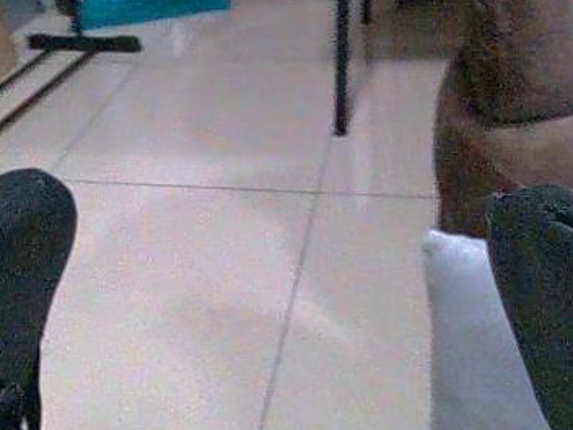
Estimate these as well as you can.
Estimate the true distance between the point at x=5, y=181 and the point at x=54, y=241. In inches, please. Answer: approx 0.4 in
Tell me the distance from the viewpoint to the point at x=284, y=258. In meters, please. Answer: Roughly 1.077 m from the viewpoint.
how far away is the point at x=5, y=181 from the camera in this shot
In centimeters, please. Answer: The point at x=5, y=181 sits about 8.2 cm away.
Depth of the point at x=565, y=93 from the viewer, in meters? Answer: The camera is 0.636 m from the point at x=565, y=93.
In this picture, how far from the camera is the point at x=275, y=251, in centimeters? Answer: 109.2 cm.
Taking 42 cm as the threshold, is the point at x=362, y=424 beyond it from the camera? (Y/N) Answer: Y
